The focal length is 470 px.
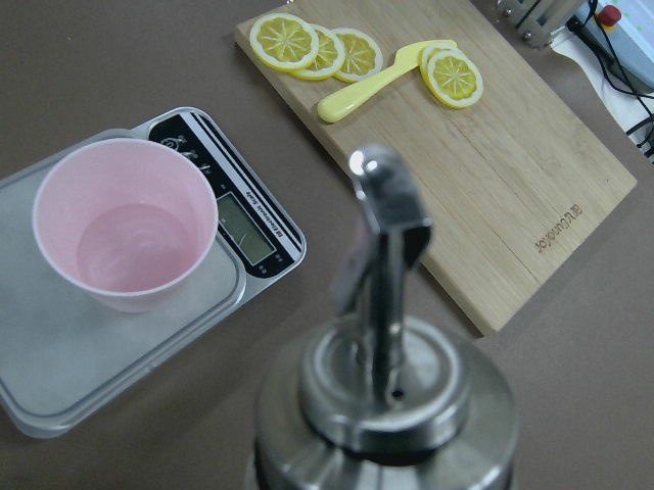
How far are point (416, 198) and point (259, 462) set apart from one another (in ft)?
0.306

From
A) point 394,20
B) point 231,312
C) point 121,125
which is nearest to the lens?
point 231,312

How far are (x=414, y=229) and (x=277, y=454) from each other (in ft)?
0.252

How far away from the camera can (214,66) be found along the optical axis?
39.4 cm

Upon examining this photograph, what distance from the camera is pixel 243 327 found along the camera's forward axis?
1.074ft

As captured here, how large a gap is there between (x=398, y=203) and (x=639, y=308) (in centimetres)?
41.1

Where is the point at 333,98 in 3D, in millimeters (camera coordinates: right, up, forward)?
(4, 118, 383)

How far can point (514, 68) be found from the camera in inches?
18.26

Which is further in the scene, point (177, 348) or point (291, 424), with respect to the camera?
point (177, 348)

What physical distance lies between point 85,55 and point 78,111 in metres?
0.052

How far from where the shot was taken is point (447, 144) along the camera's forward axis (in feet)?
1.342

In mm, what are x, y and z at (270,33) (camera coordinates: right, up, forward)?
(-48, 174, 390)

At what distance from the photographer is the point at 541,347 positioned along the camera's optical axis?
38.4 centimetres

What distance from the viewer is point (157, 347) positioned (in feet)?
0.894

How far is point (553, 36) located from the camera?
494mm

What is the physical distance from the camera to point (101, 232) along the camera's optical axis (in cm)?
27.3

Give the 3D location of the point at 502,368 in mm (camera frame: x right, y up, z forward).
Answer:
(136, -97, 368)

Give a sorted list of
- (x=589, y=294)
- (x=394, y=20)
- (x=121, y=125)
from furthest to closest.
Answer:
1. (x=394, y=20)
2. (x=589, y=294)
3. (x=121, y=125)

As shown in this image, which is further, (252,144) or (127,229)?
(252,144)

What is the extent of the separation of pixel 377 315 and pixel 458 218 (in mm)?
271

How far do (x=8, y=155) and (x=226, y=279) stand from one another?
0.586 ft

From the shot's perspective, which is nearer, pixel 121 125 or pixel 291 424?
pixel 291 424

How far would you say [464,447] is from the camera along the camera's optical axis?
0.136 meters
